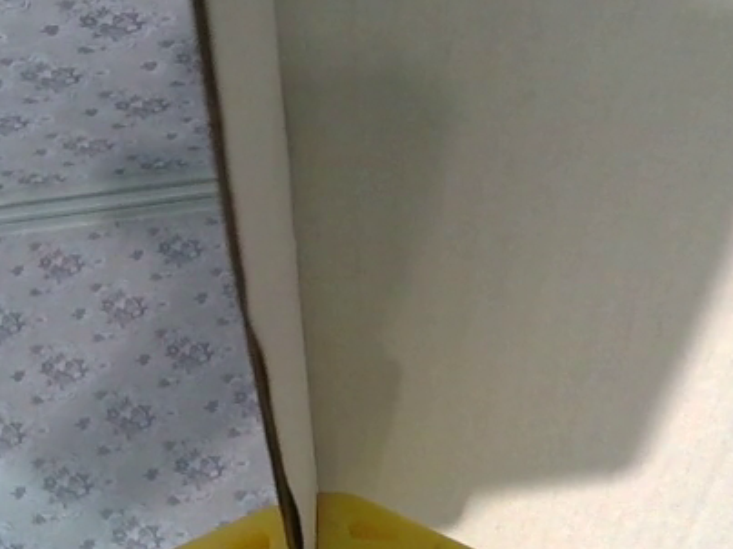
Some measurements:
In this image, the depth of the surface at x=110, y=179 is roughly 29.5 inches.
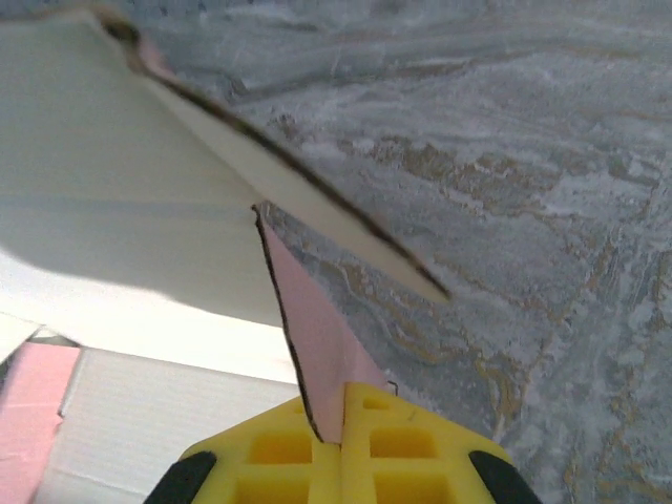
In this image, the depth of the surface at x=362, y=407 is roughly 3.1 inches.
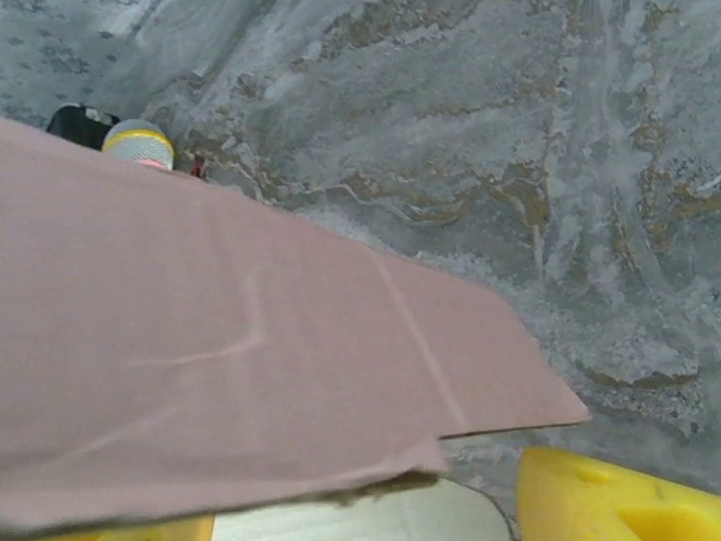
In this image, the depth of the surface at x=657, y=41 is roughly 8.1 inches.
